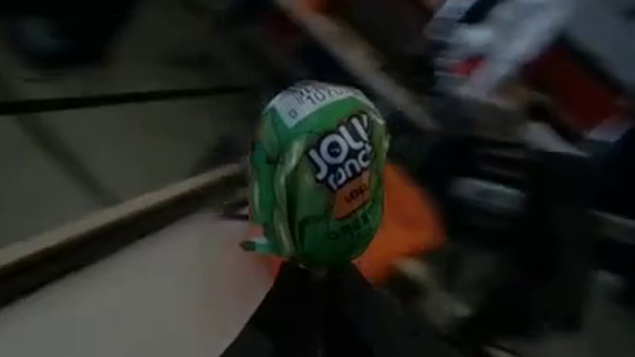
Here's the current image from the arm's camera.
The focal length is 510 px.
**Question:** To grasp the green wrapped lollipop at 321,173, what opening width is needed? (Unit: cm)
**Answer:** 2.7cm

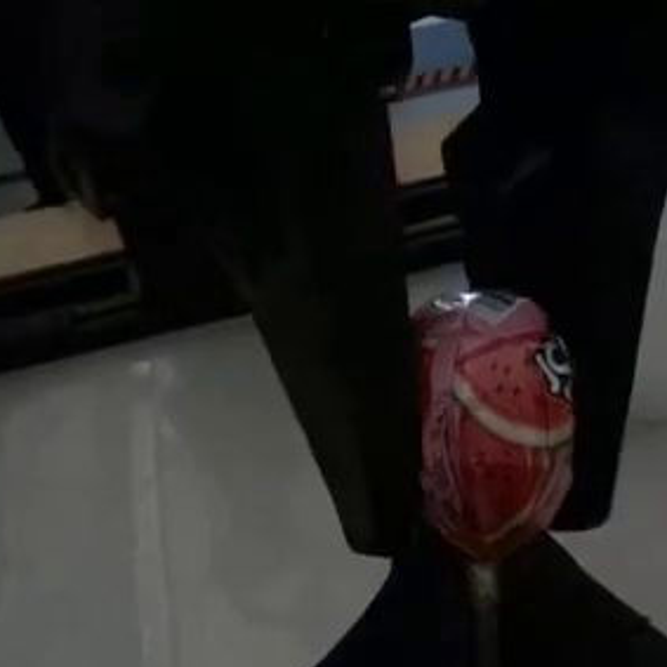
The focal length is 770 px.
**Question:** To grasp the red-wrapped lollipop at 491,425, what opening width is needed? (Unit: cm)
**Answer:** 1.9cm

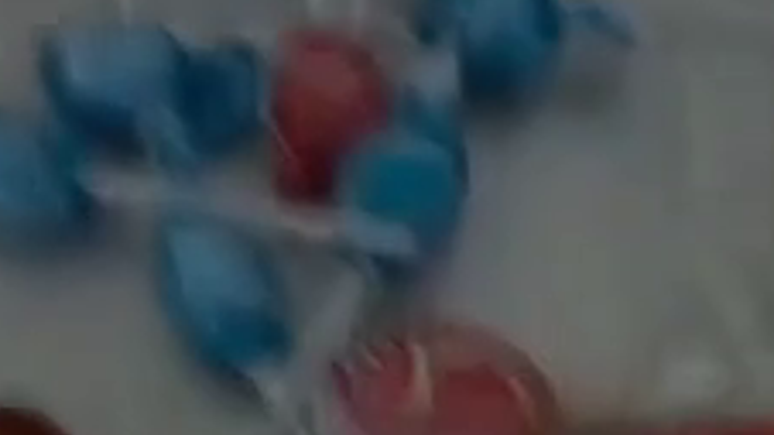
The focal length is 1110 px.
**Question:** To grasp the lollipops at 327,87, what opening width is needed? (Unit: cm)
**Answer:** 2.0cm

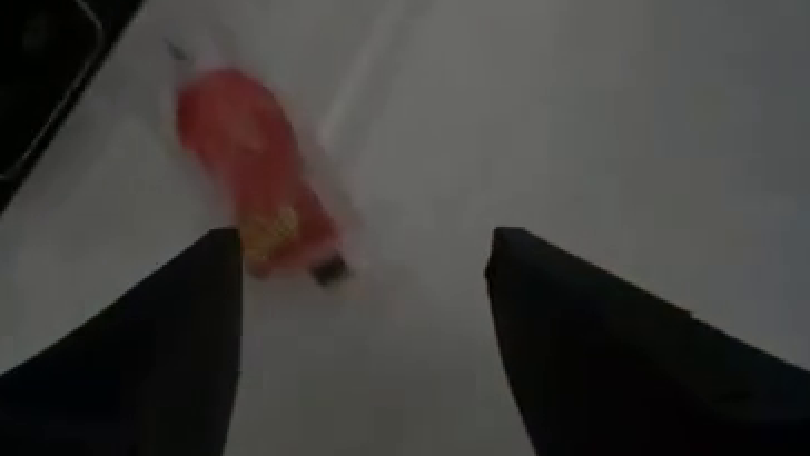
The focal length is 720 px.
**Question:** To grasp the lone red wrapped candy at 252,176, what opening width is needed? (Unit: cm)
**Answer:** 1.9cm

